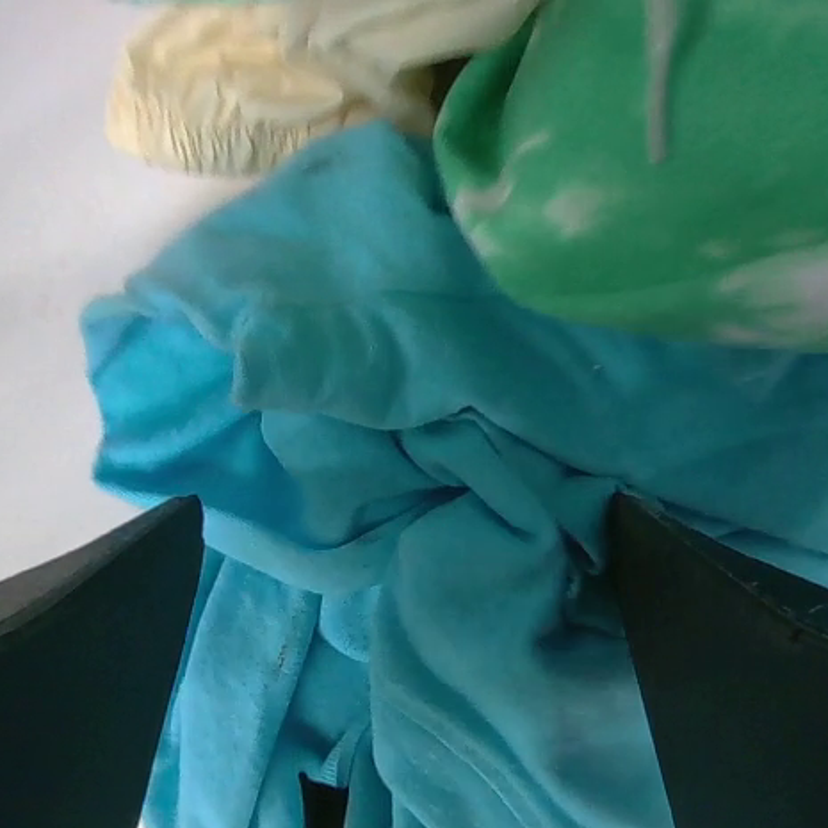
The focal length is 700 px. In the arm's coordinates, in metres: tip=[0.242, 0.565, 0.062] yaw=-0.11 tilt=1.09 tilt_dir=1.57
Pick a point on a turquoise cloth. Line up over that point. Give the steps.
Turquoise cloth: pixel (365, 446)
Going straight down, the gripper lands at: (401, 511)
Offset right in the picture ≈ -0.003 m
Offset up in the picture ≈ 0.012 m
Picture right, in the arm's axes = (cos(yaw), sin(yaw)) = (cos(-0.11), sin(-0.11)) = (0.994, -0.110)
Picture up, in the arm's axes = (-sin(yaw), cos(yaw)) = (0.110, 0.994)
Move = offset right × picture right + offset up × picture up = -0.003 × (0.994, -0.110) + 0.012 × (0.110, 0.994) = (-0.002, 0.012) m
Target = tip + move = (0.242, 0.565) + (-0.002, 0.012) = (0.240, 0.577) m
Distance to move = √((-0.002)² + 0.012²) = 0.012 m
Already lined up (within 0.02 m)? 0.012 < 0.02, so yes
